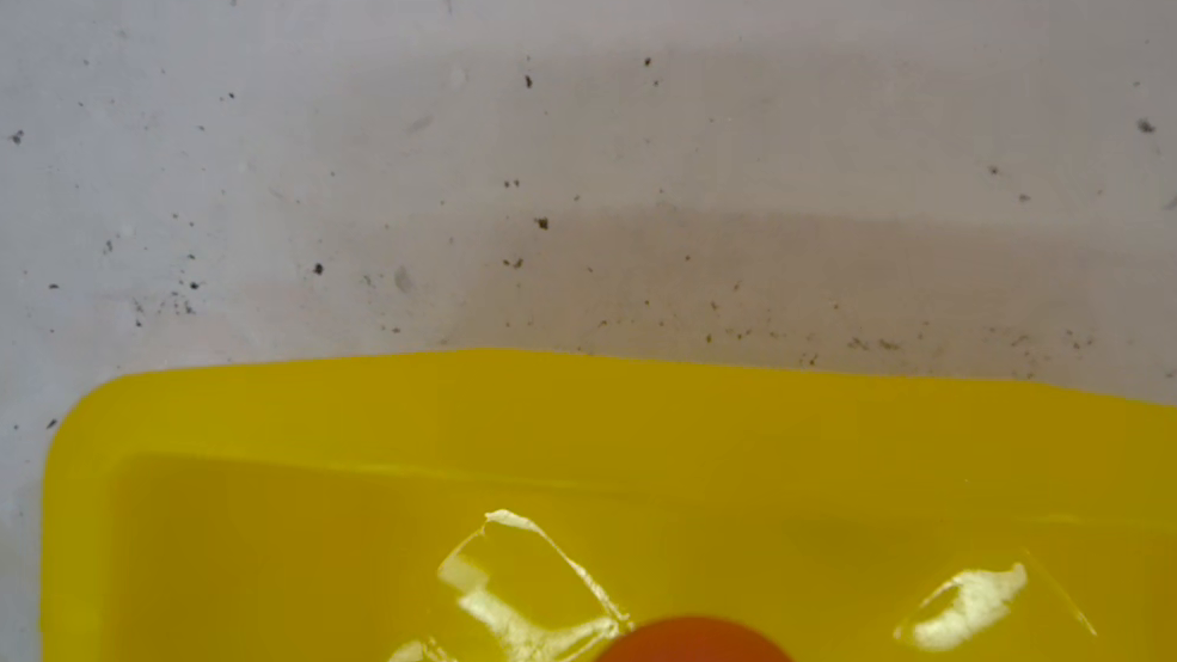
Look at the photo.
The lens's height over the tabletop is 16.9 cm.
